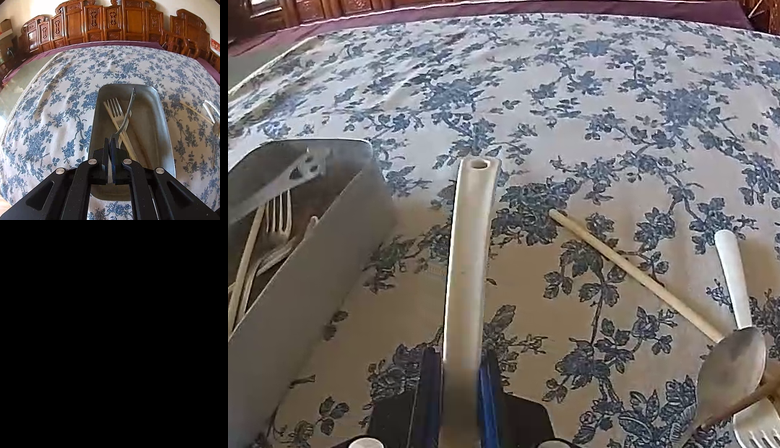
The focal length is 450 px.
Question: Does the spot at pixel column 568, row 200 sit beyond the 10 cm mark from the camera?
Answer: yes

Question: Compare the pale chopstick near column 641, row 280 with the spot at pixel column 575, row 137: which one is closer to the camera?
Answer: the pale chopstick near column 641, row 280

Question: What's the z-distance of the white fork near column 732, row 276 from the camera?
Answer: approximately 22.0 cm

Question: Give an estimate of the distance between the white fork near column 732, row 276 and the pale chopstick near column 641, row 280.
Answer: approximately 5.3 cm

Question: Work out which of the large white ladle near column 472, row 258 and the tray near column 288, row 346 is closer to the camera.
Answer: the large white ladle

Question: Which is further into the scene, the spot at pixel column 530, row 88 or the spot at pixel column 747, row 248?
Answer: the spot at pixel column 530, row 88

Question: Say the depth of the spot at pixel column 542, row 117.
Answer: approximately 37.1 cm

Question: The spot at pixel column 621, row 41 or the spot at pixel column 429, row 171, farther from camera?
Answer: the spot at pixel column 621, row 41

